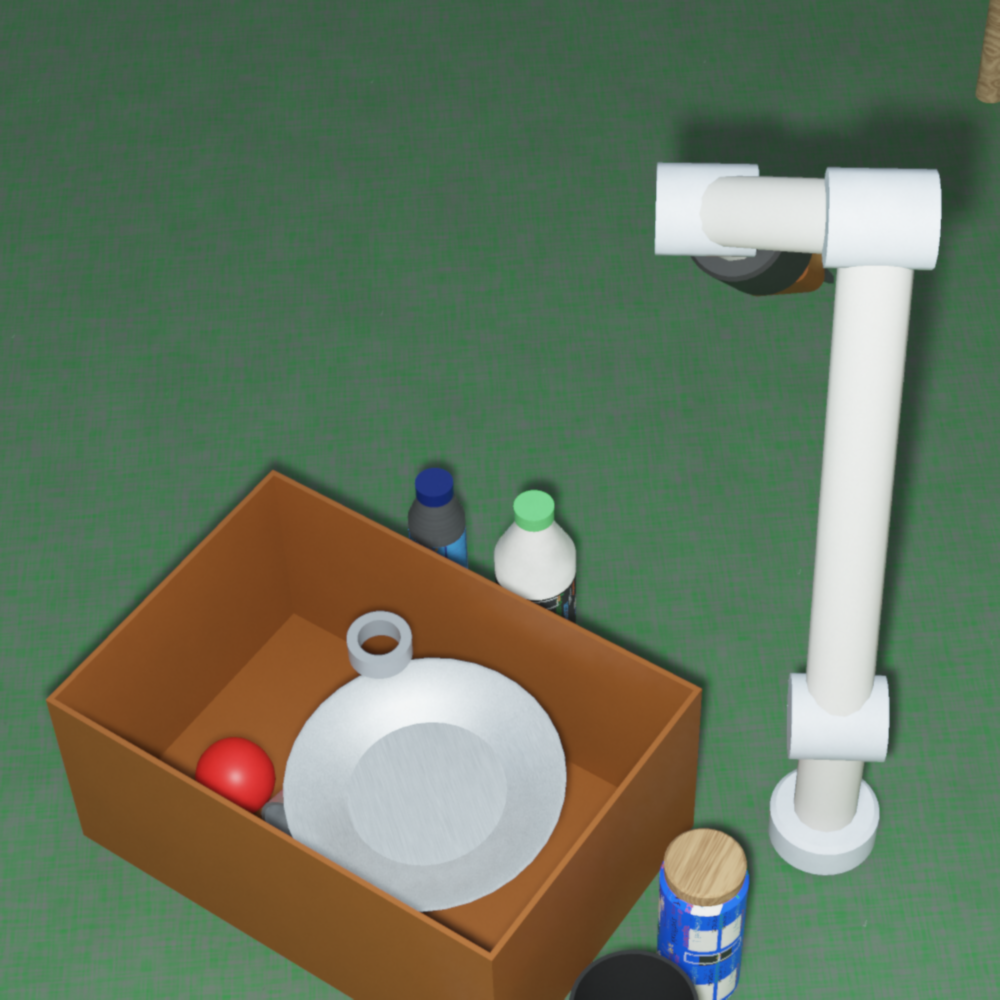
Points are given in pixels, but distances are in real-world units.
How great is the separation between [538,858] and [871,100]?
3.074 ft

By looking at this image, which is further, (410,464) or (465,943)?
(410,464)

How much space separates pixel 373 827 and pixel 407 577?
0.199 metres

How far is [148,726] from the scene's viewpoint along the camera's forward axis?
1825mm

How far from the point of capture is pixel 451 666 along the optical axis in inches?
69.67

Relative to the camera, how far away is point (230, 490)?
2.046 metres

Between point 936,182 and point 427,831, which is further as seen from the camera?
point 427,831

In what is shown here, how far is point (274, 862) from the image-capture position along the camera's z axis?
164.3cm

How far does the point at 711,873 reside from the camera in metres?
1.607

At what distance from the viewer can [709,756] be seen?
1851 mm

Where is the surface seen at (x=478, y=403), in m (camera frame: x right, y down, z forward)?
(-0.019, -0.084, 2.106)

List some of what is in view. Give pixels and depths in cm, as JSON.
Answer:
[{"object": "jar", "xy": [704, 910], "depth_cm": 160.9}, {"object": "plate", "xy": [427, 781], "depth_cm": 173.6}]

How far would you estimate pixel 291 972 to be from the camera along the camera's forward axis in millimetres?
1735

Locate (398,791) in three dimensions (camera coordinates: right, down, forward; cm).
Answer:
(-7.3, 21.0, 173.3)

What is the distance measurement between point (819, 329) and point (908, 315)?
2.146 feet

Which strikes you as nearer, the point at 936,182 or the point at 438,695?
the point at 936,182

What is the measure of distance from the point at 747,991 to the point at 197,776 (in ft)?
1.427

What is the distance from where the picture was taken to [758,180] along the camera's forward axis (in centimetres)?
154.2
